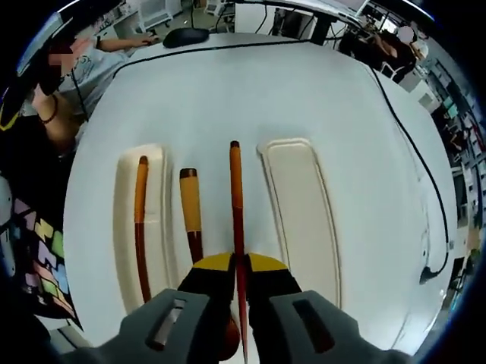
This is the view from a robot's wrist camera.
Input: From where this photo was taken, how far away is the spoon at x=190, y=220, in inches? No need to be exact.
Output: 5 inches
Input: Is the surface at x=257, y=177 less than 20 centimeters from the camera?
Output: yes
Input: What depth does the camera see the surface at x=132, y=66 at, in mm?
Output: 204 millimeters
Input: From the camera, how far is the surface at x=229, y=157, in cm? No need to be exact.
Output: 14 centimeters
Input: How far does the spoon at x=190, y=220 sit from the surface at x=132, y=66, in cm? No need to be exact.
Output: 33 centimeters
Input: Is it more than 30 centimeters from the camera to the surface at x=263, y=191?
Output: no
